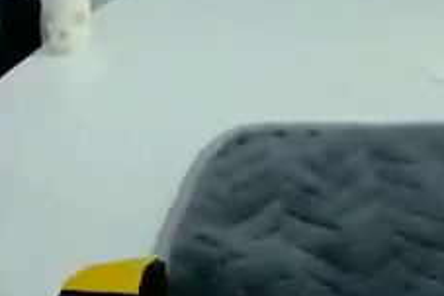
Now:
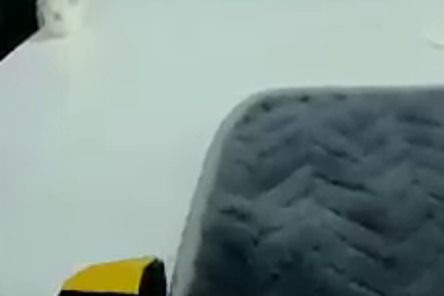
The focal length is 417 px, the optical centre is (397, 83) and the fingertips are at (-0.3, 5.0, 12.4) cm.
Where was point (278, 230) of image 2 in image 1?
[245, 256]
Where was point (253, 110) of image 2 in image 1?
[229, 144]
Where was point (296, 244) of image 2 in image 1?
[262, 271]
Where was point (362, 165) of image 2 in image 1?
[332, 202]
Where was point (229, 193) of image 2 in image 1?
[201, 221]
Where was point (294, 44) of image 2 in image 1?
[293, 74]
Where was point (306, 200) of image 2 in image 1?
[274, 237]
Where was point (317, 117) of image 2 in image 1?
[290, 152]
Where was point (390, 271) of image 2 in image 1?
out of view
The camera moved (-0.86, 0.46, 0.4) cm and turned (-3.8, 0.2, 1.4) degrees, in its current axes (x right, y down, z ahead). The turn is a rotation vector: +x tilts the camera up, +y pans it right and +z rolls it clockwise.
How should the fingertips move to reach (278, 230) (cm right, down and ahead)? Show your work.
In image 1: (245, 256)
Lens distortion: too large to triangulate
Estimated depth: about 14.1 cm
Right of the camera: about -4.3 cm
Down from the camera: about 5.3 cm
From the fingertips = (right, down, depth) - fingertips = (-4.3, 5.3, 14.1) - (-0.3, 5.0, 12.4) = (-4.0, 0.3, 1.7) cm
Between the fingers? no
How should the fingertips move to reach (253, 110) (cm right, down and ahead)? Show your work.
In image 1: (229, 144)
Lens distortion: too large to triangulate
Estimated depth: about 21.8 cm
Right of the camera: about -7.9 cm
Down from the camera: about 1.5 cm
From the fingertips = (right, down, depth) - fingertips = (-7.9, 1.5, 21.8) - (-0.3, 5.0, 12.4) = (-7.6, -3.5, 9.4) cm
Between the fingers? no
